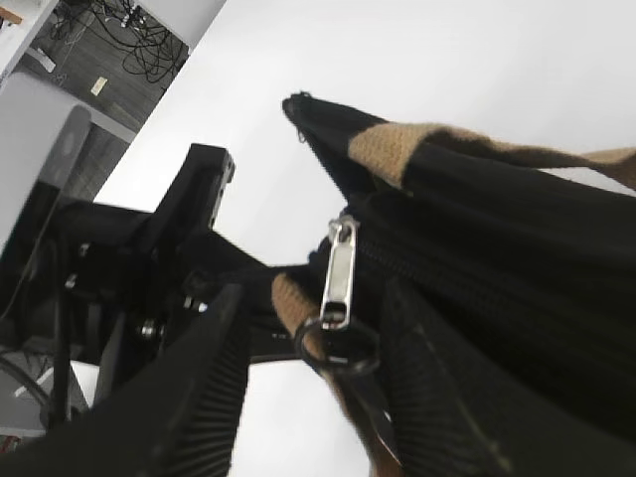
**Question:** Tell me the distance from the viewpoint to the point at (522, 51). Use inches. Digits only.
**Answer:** 12.8

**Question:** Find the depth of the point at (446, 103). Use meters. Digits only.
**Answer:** 0.348

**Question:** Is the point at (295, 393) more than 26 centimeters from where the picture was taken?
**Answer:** Yes

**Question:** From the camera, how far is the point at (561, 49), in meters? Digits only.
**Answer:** 0.308

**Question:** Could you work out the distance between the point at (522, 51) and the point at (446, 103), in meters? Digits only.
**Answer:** 0.057

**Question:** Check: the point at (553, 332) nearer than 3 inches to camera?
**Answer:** No

